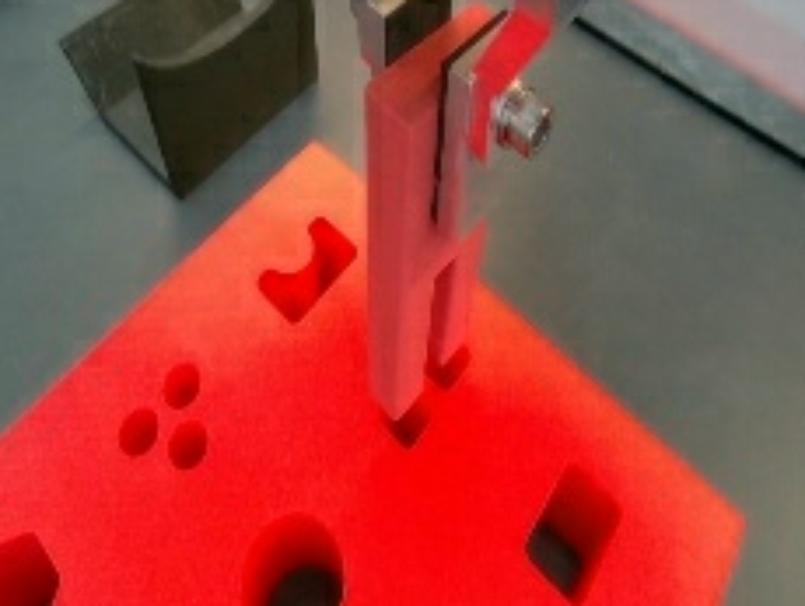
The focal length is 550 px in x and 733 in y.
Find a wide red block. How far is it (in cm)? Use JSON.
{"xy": [596, 576], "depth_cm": 19.2}
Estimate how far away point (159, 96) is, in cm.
28.5
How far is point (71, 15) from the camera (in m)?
0.404
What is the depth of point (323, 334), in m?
0.231
